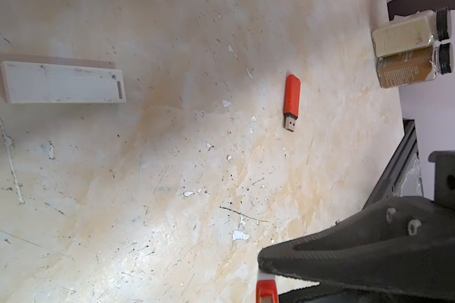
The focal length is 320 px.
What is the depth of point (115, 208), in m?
0.189
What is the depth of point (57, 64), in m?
0.165
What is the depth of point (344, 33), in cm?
43.6
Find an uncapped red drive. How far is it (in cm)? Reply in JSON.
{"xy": [291, 100], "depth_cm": 32.6}
